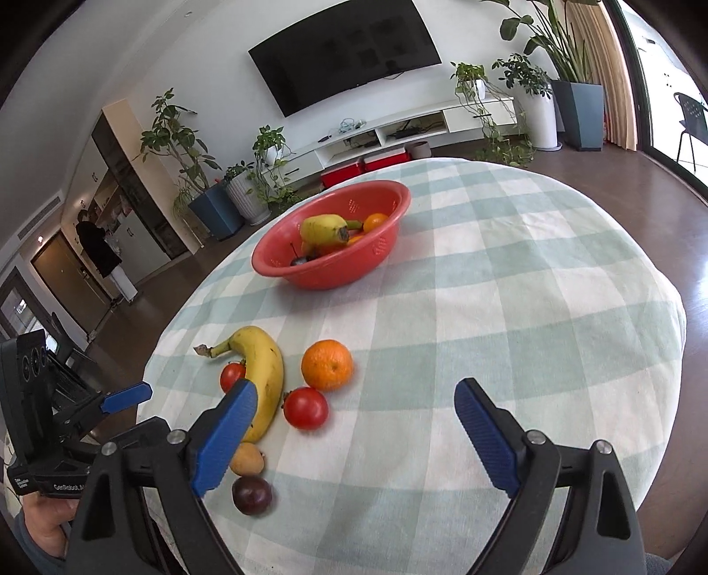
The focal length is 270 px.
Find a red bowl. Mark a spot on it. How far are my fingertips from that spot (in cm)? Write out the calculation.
Where the fingertips would meet: at (357, 381), depth ≈ 12.9 cm
Red bowl: at (381, 248), depth ≈ 25.3 cm
Ahead = object depth - fingertip depth = 25.3 - 12.9 = 12.4 cm
Right of the fingertips ≈ 2.4 cm
Down from the fingertips ≈ -9.2 cm
Straight-line distance = √(ahead² + right² + down²) = √(12.4² + 2.4² + (-9.2)²) = 15.6 cm
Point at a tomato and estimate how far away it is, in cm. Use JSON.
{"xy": [306, 407], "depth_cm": 16.7}
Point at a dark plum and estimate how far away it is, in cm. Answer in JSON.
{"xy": [252, 494], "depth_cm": 13.5}
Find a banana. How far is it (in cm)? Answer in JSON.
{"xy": [266, 376], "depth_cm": 20.2}
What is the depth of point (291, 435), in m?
0.181
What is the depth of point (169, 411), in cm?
25.2
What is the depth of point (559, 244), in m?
0.199
